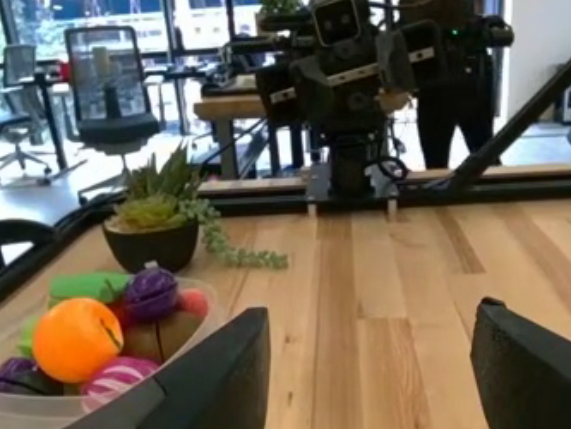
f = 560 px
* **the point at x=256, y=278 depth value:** 0.57 m
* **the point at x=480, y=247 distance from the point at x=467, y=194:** 0.16 m
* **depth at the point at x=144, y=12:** 4.69 m
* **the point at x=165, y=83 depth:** 4.28 m
